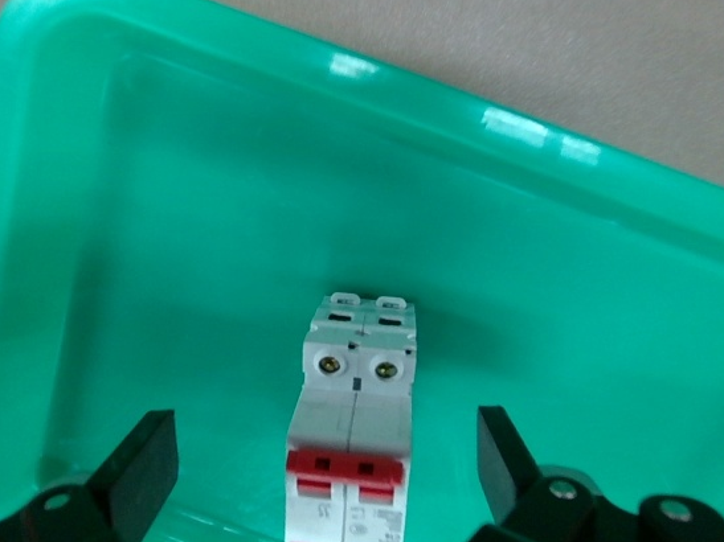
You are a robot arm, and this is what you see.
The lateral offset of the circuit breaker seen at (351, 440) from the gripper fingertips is 0.8cm to the right.
